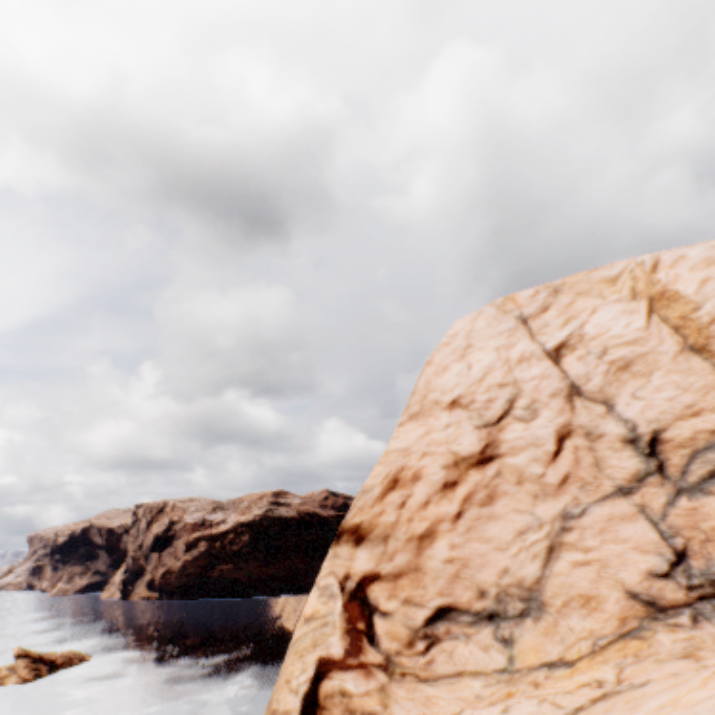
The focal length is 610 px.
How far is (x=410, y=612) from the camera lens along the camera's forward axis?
3589 cm

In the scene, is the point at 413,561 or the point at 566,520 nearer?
the point at 566,520

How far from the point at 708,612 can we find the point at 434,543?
1487 cm

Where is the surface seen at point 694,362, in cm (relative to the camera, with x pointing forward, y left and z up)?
(3484, -1799, -69)

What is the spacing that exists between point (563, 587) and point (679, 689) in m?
14.8

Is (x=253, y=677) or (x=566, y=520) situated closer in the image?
(x=566, y=520)

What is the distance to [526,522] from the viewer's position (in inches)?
1411

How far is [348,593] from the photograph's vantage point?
3717 cm

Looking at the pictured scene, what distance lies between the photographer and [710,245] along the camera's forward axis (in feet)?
121

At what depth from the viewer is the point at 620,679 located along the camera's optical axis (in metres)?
24.6

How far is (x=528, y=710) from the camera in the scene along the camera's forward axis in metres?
22.7

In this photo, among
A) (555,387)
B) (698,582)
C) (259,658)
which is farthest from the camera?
(259,658)

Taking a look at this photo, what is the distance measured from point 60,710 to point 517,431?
35236 millimetres

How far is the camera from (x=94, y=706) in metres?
36.4

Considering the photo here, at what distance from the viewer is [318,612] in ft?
114

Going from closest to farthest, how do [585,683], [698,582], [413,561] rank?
[585,683]
[698,582]
[413,561]

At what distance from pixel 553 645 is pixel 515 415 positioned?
49.1 ft

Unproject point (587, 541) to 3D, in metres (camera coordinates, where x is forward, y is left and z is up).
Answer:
(32.89, -12.33, -10.22)

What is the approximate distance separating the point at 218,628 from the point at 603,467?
4582 centimetres

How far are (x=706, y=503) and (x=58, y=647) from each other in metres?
57.7

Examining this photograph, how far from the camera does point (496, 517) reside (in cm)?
3704

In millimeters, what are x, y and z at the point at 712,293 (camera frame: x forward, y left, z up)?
(35442, -18851, 2958)

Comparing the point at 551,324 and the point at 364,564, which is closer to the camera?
the point at 364,564
